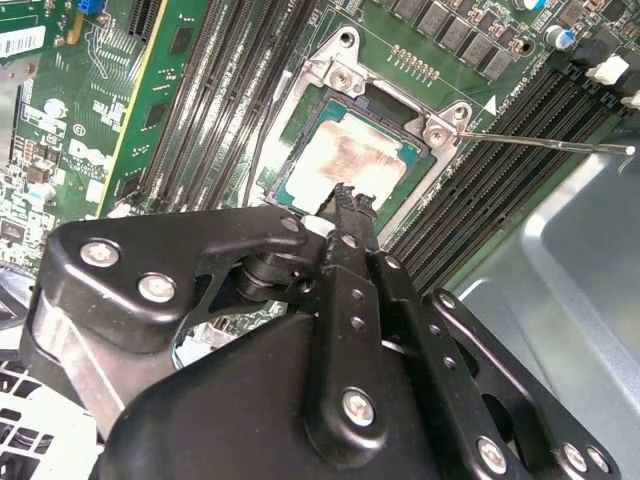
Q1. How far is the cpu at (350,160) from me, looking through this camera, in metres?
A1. Roughly 0.17m.

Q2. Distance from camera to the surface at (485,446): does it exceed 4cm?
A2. yes

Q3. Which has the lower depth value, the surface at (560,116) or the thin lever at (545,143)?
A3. The thin lever at (545,143), I think.

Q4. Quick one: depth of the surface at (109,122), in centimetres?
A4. The surface at (109,122) sits about 17cm away.

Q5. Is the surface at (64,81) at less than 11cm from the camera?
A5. no

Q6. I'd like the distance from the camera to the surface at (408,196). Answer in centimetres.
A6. It's 19cm away.

